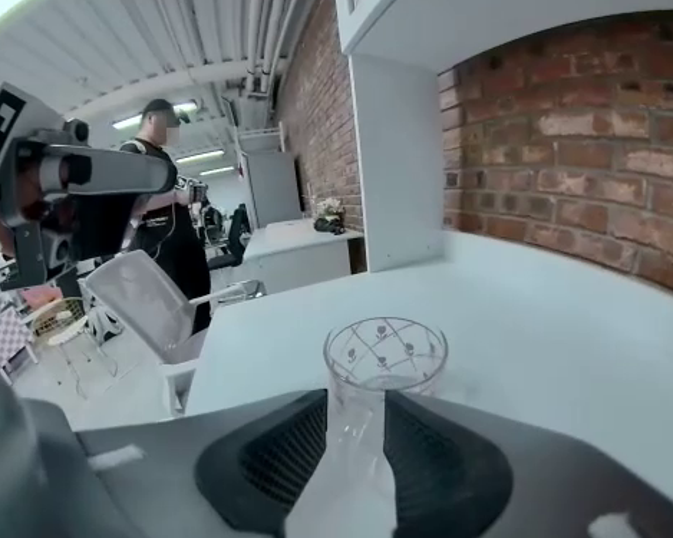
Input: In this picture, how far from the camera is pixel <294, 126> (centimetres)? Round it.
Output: 225 centimetres
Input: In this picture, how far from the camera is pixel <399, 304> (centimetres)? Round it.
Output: 39 centimetres
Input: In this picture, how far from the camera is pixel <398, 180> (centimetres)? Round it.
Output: 47 centimetres
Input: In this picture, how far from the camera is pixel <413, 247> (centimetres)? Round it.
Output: 54 centimetres
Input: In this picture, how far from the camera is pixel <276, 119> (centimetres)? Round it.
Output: 308 centimetres
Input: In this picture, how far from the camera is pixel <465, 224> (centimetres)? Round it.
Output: 56 centimetres
